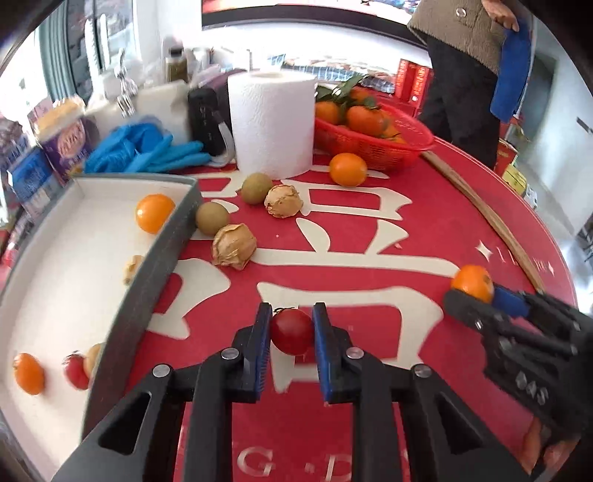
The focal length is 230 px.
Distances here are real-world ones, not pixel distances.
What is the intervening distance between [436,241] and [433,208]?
0.166 ft

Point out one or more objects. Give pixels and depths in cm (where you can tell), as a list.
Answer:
- person (463,74)
- orange (347,169): 19.2 cm
- paper roll (272,122): 16.8 cm
- small red tomato (292,332): 10.5 cm
- grey-walled white tray (156,282): 13.0 cm

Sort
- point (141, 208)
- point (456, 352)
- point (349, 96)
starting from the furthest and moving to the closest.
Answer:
1. point (349, 96)
2. point (141, 208)
3. point (456, 352)

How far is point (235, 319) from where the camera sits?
0.437 feet

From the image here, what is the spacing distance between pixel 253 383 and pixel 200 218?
4.85 inches

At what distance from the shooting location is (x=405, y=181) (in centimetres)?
22.9

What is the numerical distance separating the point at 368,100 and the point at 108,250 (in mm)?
307

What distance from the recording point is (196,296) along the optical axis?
14.1 cm

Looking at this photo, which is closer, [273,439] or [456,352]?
[273,439]

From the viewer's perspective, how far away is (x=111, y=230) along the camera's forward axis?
0.548ft

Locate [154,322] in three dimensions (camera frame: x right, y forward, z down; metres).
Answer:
(-0.091, 0.127, 0.046)

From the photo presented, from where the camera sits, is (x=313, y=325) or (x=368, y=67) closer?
(x=313, y=325)

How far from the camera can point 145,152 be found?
0.661ft

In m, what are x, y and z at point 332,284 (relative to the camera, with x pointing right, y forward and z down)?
(0.028, 0.150, 0.022)

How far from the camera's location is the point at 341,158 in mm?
192

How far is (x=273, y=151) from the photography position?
19.1 centimetres

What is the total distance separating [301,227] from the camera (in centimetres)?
17.9

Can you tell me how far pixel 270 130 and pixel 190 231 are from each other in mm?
107
